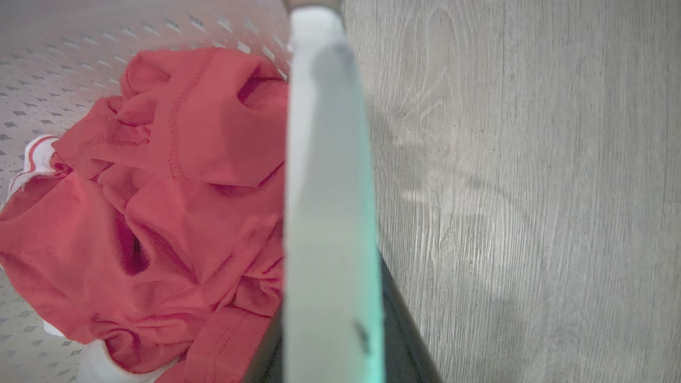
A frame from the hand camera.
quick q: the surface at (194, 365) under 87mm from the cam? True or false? False
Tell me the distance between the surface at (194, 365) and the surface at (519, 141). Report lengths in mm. About 349mm
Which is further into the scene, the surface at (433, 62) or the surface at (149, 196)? The surface at (433, 62)
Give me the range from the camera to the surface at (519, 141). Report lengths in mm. About 289mm
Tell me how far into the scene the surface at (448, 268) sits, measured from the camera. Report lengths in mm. About 297mm
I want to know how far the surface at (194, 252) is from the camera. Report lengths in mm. About 135mm
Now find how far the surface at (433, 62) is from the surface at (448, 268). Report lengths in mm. About 239mm
